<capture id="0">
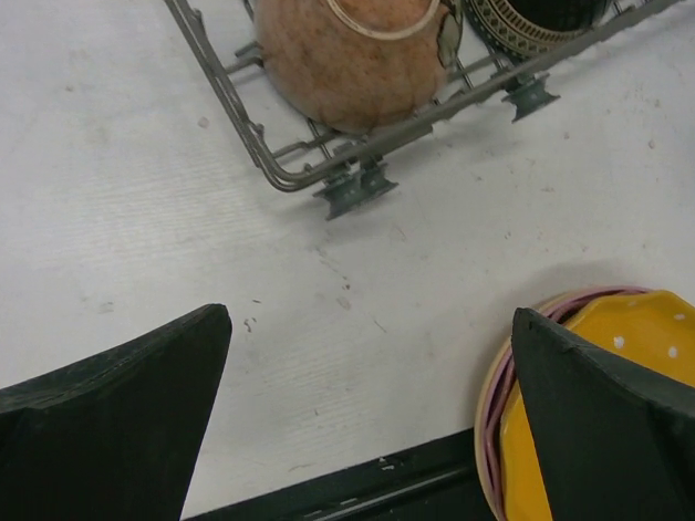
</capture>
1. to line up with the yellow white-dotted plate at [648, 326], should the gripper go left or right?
right
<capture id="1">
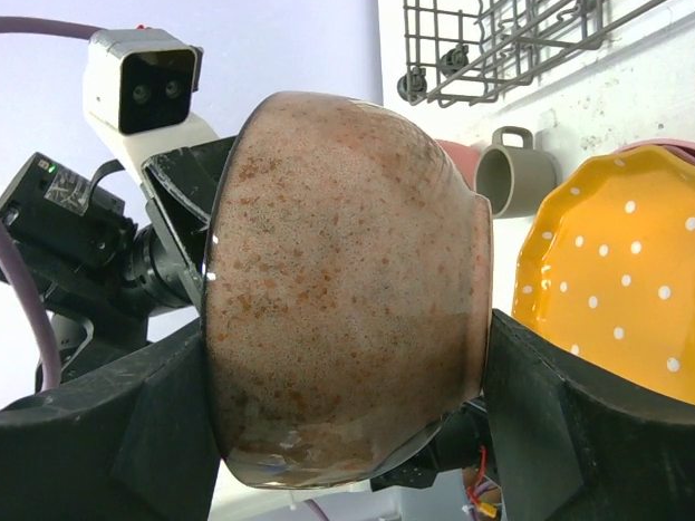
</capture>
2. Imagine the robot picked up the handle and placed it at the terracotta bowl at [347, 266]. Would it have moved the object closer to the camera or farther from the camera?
closer
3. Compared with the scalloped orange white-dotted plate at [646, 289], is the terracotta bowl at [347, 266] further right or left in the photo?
left
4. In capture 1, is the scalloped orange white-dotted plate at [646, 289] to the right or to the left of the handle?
right
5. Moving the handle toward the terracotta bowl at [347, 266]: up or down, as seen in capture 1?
down
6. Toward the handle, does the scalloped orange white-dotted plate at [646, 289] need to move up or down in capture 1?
up
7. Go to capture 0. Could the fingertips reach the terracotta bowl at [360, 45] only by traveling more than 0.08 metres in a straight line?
yep
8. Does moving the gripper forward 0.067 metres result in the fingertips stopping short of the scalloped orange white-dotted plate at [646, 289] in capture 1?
yep
